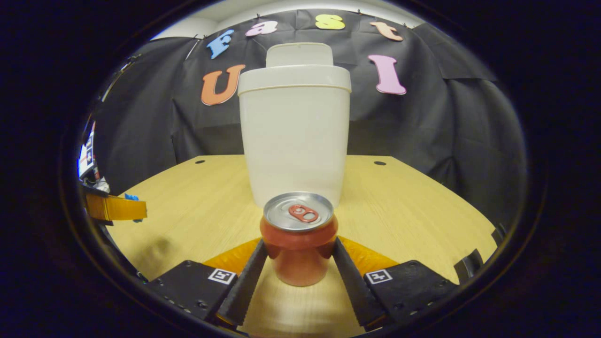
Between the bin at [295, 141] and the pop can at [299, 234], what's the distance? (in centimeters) roughly 17.7 centimeters
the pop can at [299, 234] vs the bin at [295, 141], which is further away the bin
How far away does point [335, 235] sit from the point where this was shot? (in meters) roughly 0.108 meters
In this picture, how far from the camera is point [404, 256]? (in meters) roughly 0.147 meters
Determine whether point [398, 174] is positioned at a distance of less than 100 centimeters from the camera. yes
